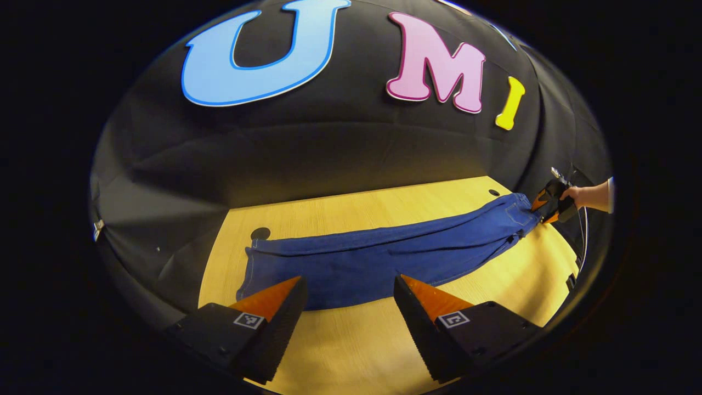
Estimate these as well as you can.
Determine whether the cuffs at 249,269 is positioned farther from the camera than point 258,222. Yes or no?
no
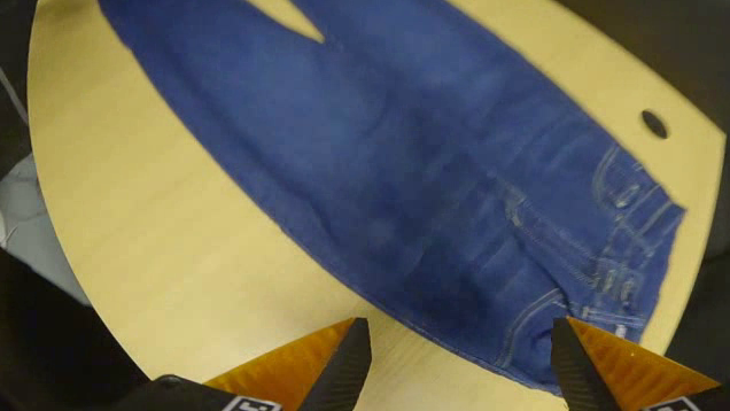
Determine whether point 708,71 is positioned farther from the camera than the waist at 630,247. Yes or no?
yes
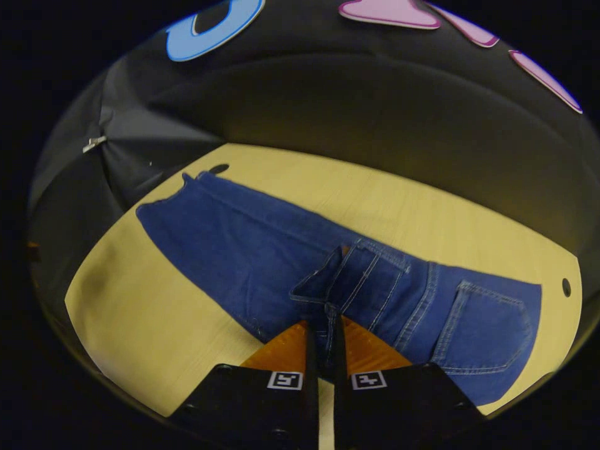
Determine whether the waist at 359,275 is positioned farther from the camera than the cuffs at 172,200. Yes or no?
no
